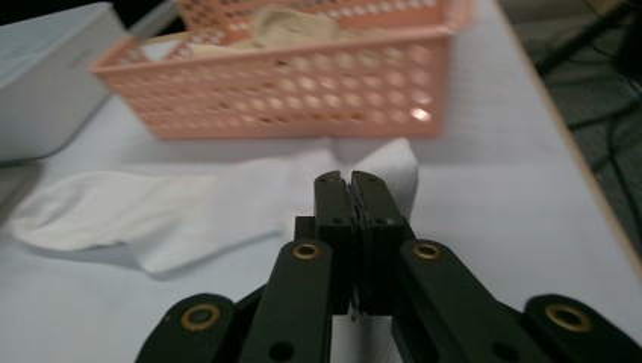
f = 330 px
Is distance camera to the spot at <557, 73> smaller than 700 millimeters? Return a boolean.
False

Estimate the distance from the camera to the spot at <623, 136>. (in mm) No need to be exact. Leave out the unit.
1035

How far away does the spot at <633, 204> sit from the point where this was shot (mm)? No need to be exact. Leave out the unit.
881

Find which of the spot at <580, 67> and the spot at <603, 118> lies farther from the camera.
spot at <580, 67>

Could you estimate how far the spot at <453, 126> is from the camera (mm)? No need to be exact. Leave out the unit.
245

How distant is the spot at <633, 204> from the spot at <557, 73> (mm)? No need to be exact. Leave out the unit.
656

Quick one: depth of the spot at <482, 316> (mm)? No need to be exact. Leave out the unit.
53

